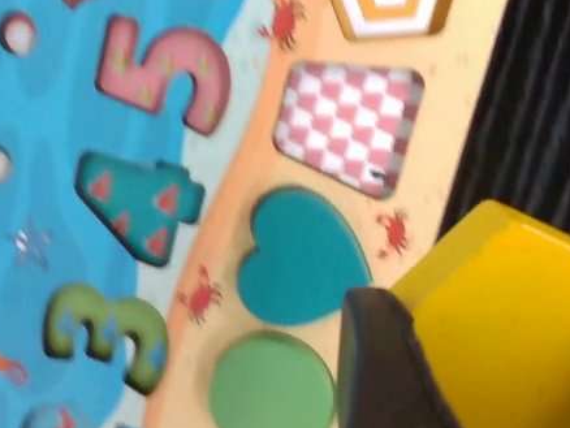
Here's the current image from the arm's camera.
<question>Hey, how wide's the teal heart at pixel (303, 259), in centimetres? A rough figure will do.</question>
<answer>4 cm</answer>
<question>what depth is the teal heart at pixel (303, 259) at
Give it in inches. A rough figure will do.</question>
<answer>9 in</answer>
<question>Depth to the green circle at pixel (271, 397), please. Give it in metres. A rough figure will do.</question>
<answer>0.22 m</answer>
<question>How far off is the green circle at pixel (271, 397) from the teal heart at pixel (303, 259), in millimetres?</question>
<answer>41 mm</answer>
